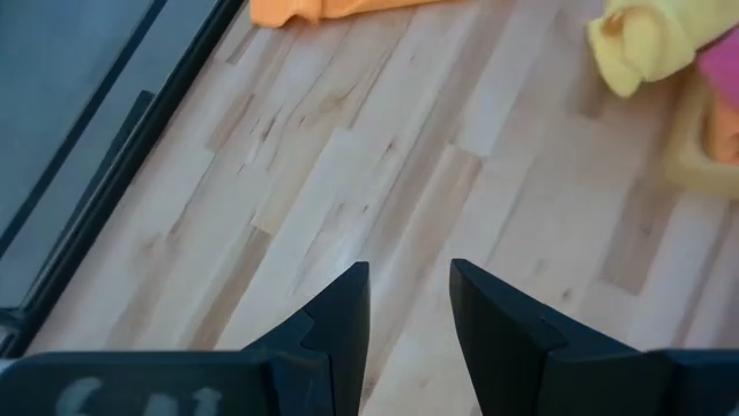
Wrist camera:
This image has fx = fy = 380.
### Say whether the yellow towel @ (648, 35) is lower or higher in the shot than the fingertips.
Higher

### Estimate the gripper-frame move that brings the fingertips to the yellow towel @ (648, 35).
Right by 21.2 centimeters / up by 8.8 centimeters / forward by 23.4 centimeters

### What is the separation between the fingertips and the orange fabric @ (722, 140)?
35.1 centimeters

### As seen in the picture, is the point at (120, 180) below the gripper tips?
Nope

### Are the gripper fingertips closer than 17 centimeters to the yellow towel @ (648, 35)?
Nope

